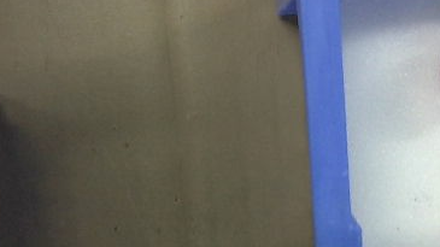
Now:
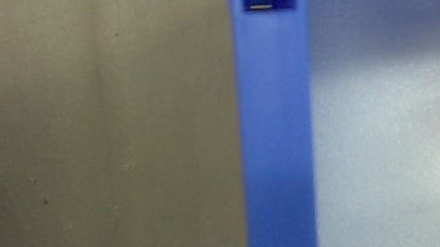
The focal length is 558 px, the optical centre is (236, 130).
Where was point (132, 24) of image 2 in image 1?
[192, 8]
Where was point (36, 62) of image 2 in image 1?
[121, 37]
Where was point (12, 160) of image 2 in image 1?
[102, 112]
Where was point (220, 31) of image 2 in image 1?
[258, 12]
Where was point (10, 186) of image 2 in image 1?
[99, 132]
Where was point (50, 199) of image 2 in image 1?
[130, 141]
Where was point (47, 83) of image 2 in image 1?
[129, 53]
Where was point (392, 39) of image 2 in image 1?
[385, 13]
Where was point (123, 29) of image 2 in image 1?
[186, 11]
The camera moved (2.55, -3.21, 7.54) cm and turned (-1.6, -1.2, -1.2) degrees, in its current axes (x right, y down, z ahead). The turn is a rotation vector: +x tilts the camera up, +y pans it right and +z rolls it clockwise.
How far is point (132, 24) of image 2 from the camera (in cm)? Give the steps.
Same point in image 1: (192, 8)
Lens distortion: small
Without the rotation = (192, 8) rotated by (1.6, 1.2, 1.2) degrees = (206, -9)
Shift in x = 206 - 132 = 74 px
Pixels from centre = 206 - 236 = -30 px
Depth = (focal length * move right - pixels from centre * move ahead) / shift = (558 * 2.55 - (-30) * 7.54) / 74 = (1422.9 - (-226.2)) / 74 = 1649.1 / 74 = 22.3 cm
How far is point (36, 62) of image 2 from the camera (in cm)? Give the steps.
Same point in image 1: (121, 37)
Lens distortion: small
Without the rotation = (121, 37) rotated by (1.6, 1.2, 1.2) degrees = (135, 19)
Shift in x = 135 - 36 = 99 px
Pixels from centre = 135 - 236 = -101 px
Depth = (focal length * move right - pixels from centre * move ahead) / shift = (558 * 2.55 - (-101) * 7.54) / 99 = (1422.9 - (-761.54)) / 99 = 2184.44 / 99 = 22.1 cm
